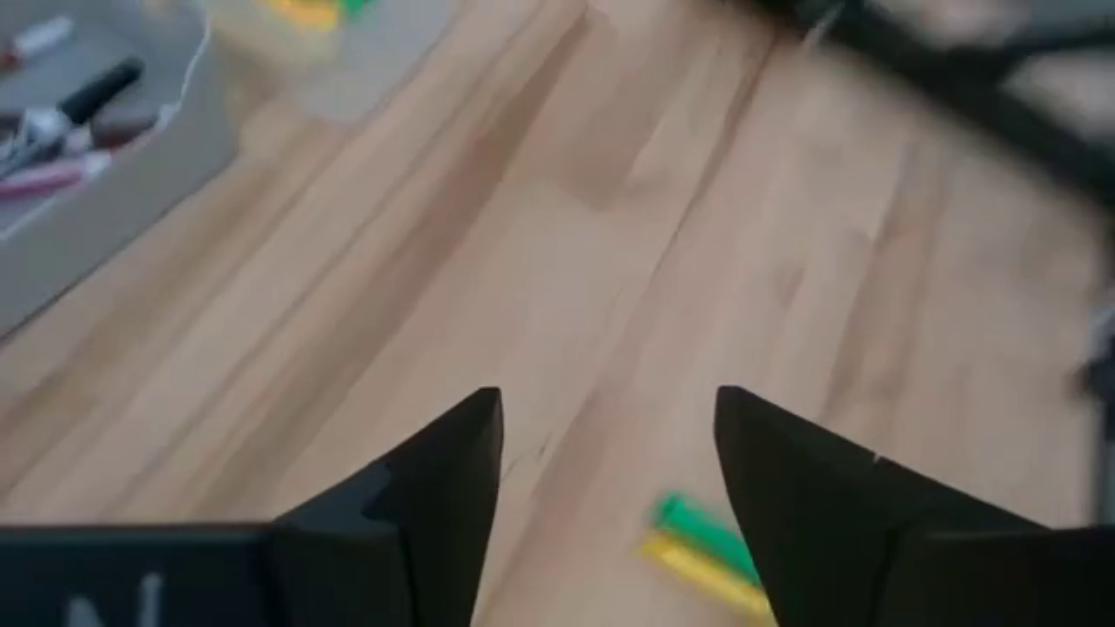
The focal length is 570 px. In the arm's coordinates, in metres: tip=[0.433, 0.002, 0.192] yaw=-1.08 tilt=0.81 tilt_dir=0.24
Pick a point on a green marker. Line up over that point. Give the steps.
Green marker: at (683, 519)
Where the gripper would land: (487, 513)
Gap right in the picture ≈ 0.101 m
Gap up in the picture ≈ -0.003 m
Picture right, in the arm's axes = (cos(yaw), sin(yaw)) = (cos(-1.08), sin(-1.08)) = (0.471, -0.882)
Picture up, in the arm's axes = (-sin(yaw), cos(yaw)) = (0.882, 0.471)
Move = gap right × picture right + gap up × picture up = 0.101 × (0.471, -0.882) + (-0.003) × (0.882, 0.471) = (0.045, -0.090) m
Goal = tip + move = (0.433, 0.002) + (0.045, -0.090) = (0.478, -0.088) m
Distance to move = √(0.045² + (-0.090)²) = 0.101 m
Lined up before moving (within 0.02 m)? 0.101 ≥ 0.02, so no
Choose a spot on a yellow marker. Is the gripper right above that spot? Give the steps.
Yellow marker: at (664, 547)
Where the gripper would land: (487, 513)
Gap right in the picture ≈ 0.092 m
Gap up in the picture ≈ -0.016 m
Picture right, in the arm's axes = (cos(yaw), sin(yaw)) = (cos(-1.08), sin(-1.08)) = (0.471, -0.882)
Picture up, in the arm's axes = (-sin(yaw), cos(yaw)) = (0.882, 0.471)
Move = gap right × picture right + gap up × picture up = 0.092 × (0.471, -0.882) + (-0.016) × (0.882, 0.471) = (0.029, -0.089) m
Goal = tip + move = (0.433, 0.002) + (0.029, -0.089) = (0.462, -0.087) m
Distance to move = √(0.029² + (-0.089)²) = 0.094 m
Lined up (within 0.02 m)? 0.094 ≥ 0.02, so no
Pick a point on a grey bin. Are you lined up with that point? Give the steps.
Grey bin: at (63, 232)
Where the gripper would land: (487, 513)
Gap right in the picture ≈ -0.199 m
Gap up in the picture ≈ 0.110 m
Picture right, in the arm's axes = (cos(yaw), sin(yaw)) = (cos(-1.08), sin(-1.08)) = (0.471, -0.882)
Picture up, in the arm's axes = (-sin(yaw), cos(yaw)) = (0.882, 0.471)
Move = gap right × picture right + gap up × picture up = -0.199 × (0.471, -0.882) + 0.110 × (0.882, 0.471) = (0.003, 0.227) m
Goal = tip + move = (0.433, 0.002) + (0.003, 0.227) = (0.436, 0.229) m
Distance to move = √(0.003² + 0.227²) = 0.227 m
Lined up (within 0.02 m)? 0.227 ≥ 0.02, so no
